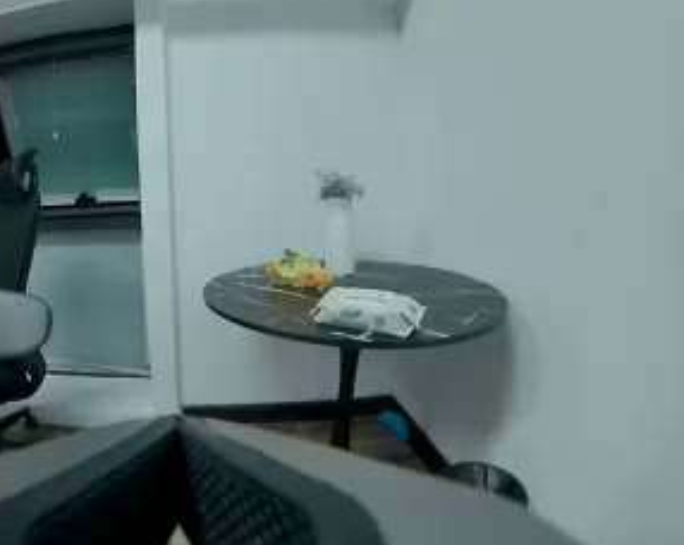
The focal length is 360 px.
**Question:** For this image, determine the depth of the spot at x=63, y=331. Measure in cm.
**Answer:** 139.9 centimetres

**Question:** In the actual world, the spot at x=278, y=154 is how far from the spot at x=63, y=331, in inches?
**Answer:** 53.3 inches

